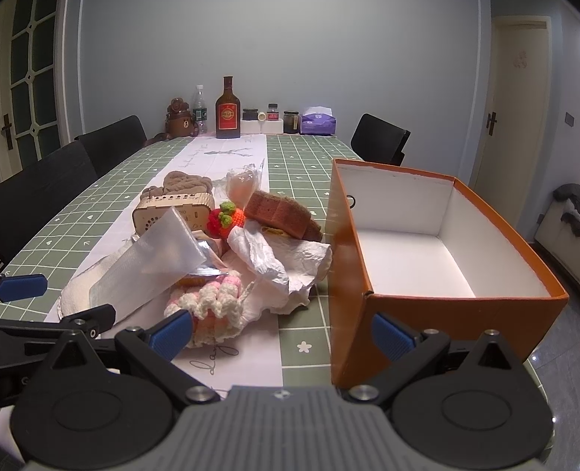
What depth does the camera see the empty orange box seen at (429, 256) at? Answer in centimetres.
Approximately 40 cm.
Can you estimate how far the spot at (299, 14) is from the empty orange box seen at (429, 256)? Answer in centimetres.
approx 114 cm
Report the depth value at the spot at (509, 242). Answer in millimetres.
Roughly 252 mm.
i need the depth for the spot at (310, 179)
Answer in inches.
Roughly 26 in from the viewpoint.
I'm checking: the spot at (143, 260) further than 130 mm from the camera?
Yes
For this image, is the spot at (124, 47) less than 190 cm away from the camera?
Yes
